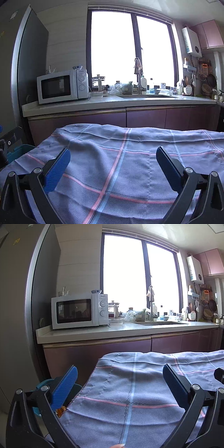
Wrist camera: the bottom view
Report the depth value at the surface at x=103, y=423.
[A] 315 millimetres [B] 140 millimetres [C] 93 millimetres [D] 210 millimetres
[B] 140 millimetres
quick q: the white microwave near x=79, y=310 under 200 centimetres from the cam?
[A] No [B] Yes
[B] Yes
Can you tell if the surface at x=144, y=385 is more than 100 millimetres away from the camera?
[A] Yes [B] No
[A] Yes
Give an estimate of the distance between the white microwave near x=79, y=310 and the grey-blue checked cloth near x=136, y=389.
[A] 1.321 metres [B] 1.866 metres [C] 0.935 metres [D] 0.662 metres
[D] 0.662 metres
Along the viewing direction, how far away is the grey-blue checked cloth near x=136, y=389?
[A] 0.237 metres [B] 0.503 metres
[A] 0.237 metres
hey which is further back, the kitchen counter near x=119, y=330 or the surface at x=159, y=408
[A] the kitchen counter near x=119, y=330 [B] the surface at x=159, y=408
[A] the kitchen counter near x=119, y=330
